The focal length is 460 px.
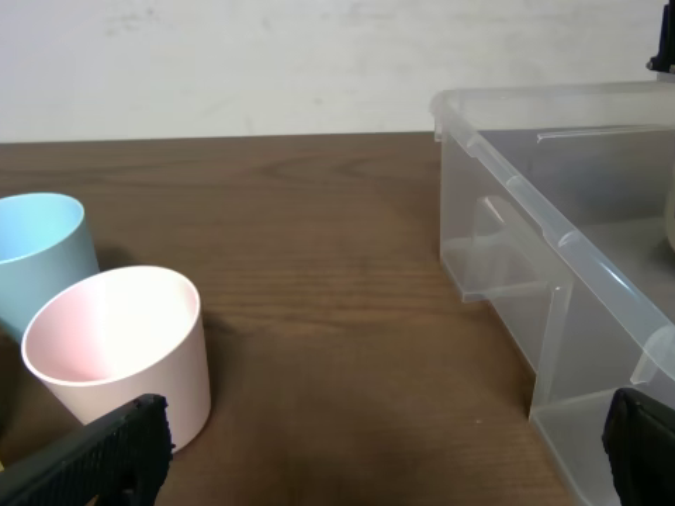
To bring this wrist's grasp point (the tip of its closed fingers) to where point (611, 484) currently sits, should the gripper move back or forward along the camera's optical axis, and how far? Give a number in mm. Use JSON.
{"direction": "back", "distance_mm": 18}

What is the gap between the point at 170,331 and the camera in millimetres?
266

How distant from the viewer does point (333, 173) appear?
510 mm

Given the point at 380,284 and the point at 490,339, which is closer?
the point at 490,339

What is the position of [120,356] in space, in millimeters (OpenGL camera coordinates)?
(-122, -59, -270)

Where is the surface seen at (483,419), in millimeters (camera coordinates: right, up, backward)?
(87, -99, -265)

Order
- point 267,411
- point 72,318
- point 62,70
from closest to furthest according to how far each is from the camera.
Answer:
point 72,318, point 267,411, point 62,70

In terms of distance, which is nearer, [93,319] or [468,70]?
[93,319]

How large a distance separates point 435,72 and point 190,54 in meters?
0.283

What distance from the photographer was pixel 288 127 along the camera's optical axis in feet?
1.911

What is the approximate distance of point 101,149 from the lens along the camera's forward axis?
565 mm

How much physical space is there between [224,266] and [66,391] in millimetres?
193

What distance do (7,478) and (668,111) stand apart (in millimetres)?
459

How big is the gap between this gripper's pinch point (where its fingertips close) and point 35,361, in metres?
0.183

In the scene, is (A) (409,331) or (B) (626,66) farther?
(B) (626,66)

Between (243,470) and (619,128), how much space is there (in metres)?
0.379

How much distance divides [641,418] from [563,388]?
0.175 metres

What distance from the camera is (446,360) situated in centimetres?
30.0

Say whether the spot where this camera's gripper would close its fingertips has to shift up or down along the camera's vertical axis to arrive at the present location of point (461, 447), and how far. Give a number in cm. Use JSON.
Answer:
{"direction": "down", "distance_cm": 7.6}

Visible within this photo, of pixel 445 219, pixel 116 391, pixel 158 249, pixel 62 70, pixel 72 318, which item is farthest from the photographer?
pixel 62 70

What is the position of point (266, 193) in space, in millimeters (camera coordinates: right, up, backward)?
(-72, 62, -479)

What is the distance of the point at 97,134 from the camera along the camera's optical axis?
0.581 metres

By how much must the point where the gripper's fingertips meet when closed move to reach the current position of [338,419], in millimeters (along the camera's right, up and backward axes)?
(-7, -64, -175)

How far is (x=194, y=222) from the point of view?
17.29 inches

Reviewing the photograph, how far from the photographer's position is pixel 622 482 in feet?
0.244

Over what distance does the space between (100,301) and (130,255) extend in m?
0.159

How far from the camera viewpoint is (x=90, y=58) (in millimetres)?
528
